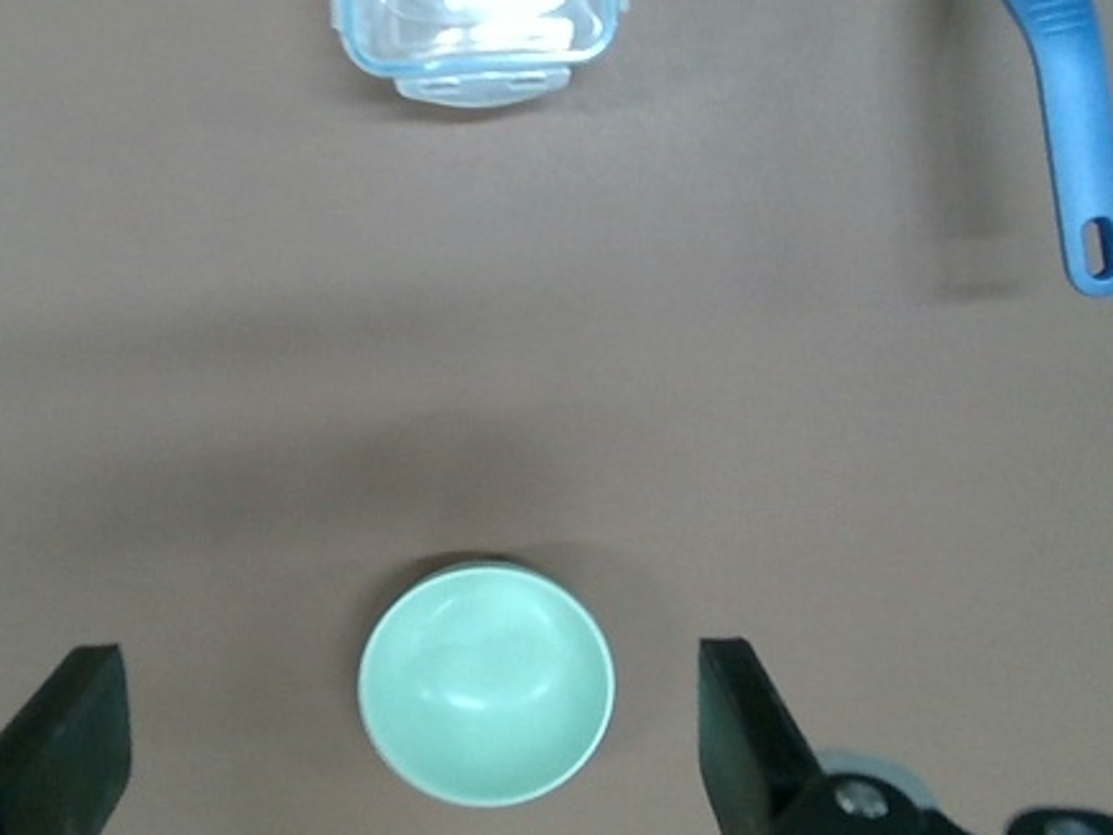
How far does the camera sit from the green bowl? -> 56.9 centimeters
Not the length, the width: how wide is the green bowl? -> 13.4 centimeters
